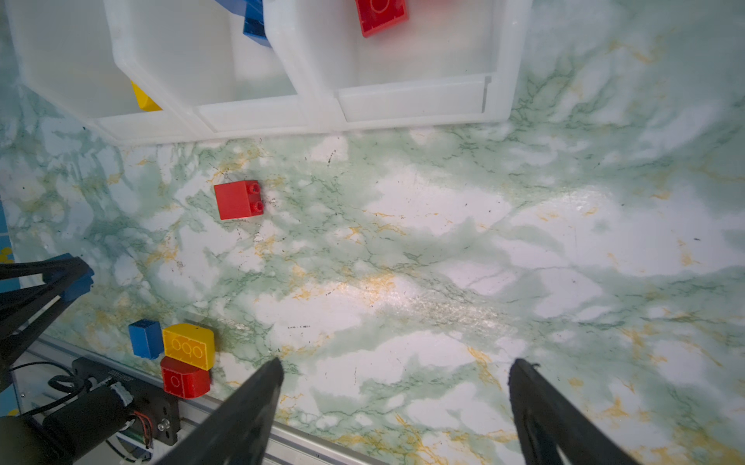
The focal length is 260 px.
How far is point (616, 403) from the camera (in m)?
0.193
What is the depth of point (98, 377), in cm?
36.1
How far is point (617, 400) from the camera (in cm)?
19.2
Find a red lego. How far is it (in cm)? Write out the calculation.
Pixel: (239, 196)
Endpoints: (216, 203), (260, 196)
Size in the image = sqrt((260 - 216)^2 + (203 - 196)^2) = 45 px
Actual size ≈ 4.3 cm
Distance = focal length * actual size / size in the image = 260 * 4.3 / 45 = 24.8 cm
